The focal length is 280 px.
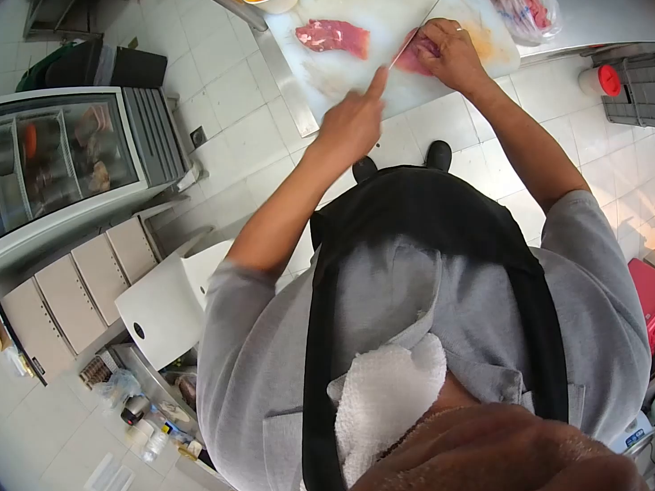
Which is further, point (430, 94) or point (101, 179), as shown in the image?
point (101, 179)

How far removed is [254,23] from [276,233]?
404 millimetres

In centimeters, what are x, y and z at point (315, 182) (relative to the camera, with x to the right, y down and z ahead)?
(-1.5, -7.6, 33.2)

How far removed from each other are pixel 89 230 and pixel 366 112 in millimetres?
1667

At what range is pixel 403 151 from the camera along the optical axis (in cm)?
118.2

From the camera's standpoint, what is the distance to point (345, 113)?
319 mm

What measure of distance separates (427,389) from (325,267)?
136 mm

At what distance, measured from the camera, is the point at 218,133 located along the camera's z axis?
1.328m

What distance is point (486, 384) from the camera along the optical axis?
0.417 ft

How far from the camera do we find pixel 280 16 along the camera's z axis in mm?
360

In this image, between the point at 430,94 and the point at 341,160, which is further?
the point at 430,94

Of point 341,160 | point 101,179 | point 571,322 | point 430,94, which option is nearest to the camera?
point 571,322

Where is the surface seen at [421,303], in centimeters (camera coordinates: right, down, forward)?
(6.2, 3.9, 17.3)

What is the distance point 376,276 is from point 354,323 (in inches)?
1.64

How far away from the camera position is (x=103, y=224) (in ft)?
3.835

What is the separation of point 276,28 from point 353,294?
0.466m

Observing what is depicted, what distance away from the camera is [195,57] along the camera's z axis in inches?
45.93

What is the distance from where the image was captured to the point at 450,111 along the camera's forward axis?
1.084m

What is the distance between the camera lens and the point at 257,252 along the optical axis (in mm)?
342

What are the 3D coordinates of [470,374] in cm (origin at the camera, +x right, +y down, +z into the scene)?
(8.2, 7.7, 13.4)

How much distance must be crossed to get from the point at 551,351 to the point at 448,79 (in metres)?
0.368

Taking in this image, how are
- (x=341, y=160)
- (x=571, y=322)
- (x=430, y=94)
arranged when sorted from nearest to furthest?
(x=571, y=322)
(x=341, y=160)
(x=430, y=94)
